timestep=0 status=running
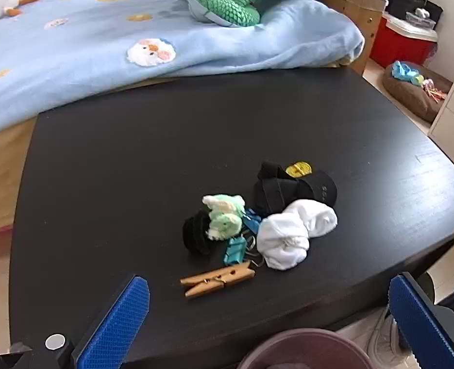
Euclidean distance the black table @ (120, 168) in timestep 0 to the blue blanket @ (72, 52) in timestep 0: 32.8 cm.
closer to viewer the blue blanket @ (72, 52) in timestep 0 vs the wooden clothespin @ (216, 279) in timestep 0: The wooden clothespin.
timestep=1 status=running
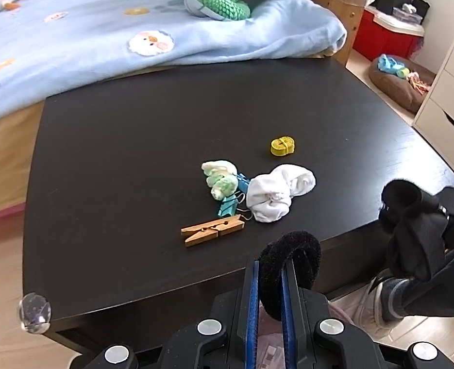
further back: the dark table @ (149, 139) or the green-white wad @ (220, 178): The dark table.
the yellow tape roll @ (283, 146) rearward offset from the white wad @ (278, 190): 7.4 cm.
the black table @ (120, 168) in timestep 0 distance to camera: 33.1 cm.
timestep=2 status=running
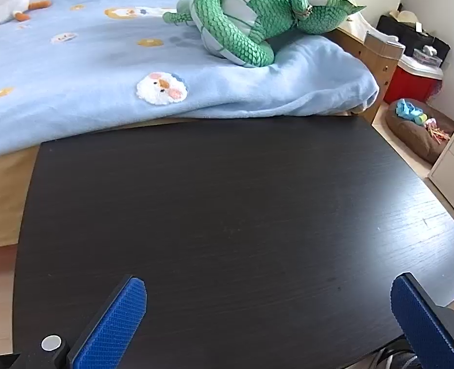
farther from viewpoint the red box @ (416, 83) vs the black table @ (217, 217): The red box.
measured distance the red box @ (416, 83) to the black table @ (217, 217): 159.6 cm.
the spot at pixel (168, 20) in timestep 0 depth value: 63.3 cm.
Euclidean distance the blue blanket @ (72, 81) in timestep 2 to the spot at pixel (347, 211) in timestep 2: 49.1 cm.
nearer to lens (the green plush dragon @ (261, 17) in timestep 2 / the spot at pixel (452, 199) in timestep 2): The green plush dragon @ (261, 17) in timestep 2.
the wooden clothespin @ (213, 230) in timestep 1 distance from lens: 27.8 cm.
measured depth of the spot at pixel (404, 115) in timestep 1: 116.5 cm.
